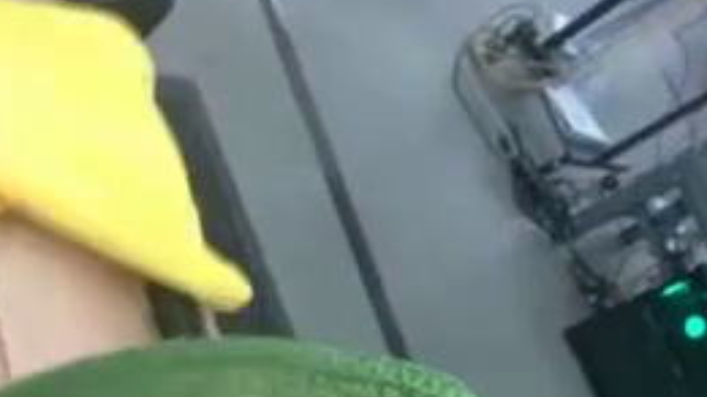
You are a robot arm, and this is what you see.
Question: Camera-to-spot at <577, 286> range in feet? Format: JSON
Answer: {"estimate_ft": 10}

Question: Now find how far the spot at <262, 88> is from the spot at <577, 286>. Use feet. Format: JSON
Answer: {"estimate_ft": 5}

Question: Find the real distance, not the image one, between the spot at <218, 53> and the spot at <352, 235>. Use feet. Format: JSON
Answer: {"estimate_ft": 2}

